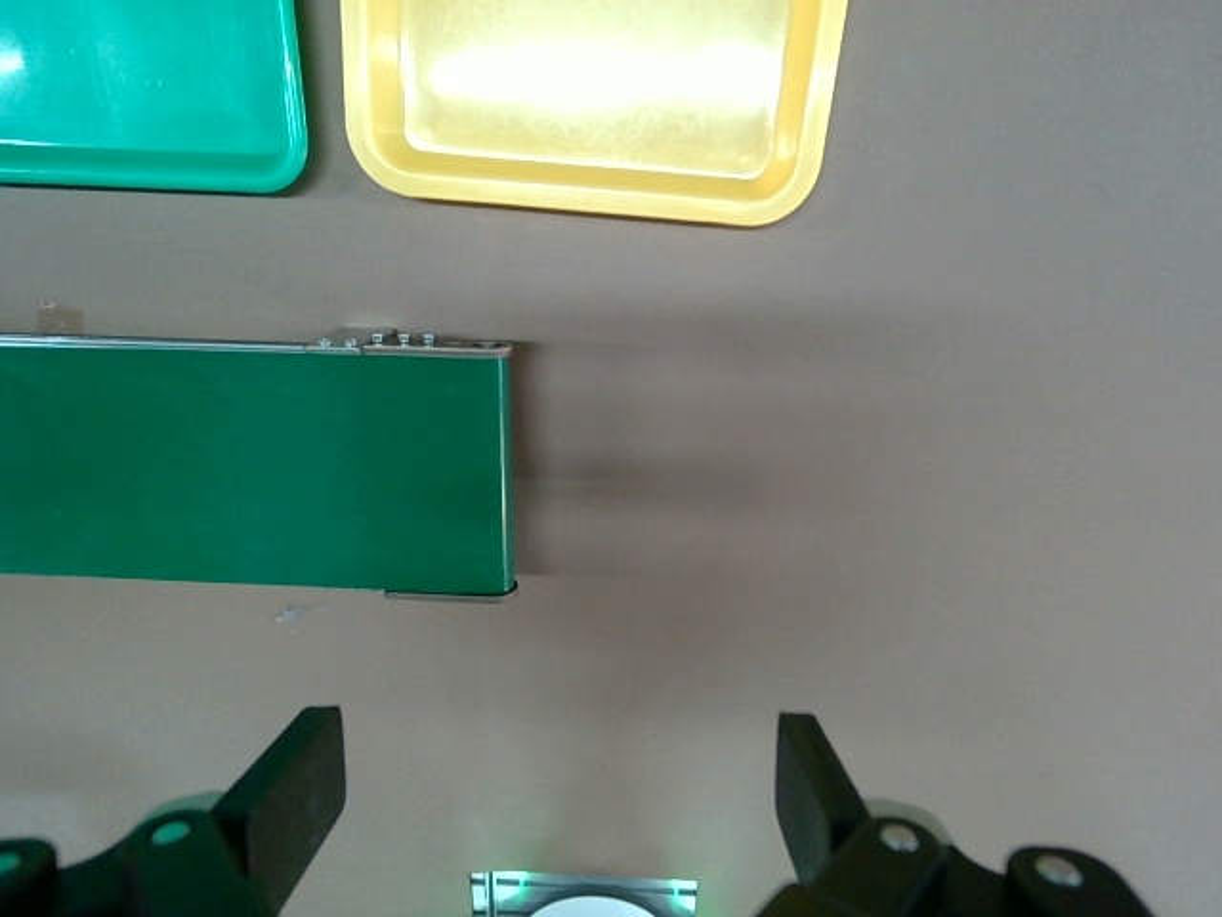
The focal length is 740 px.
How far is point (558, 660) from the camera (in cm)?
55.9
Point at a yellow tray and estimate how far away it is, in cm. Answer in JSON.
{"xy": [669, 109], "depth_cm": 42.4}
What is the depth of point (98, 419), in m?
0.430
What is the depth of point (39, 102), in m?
0.435
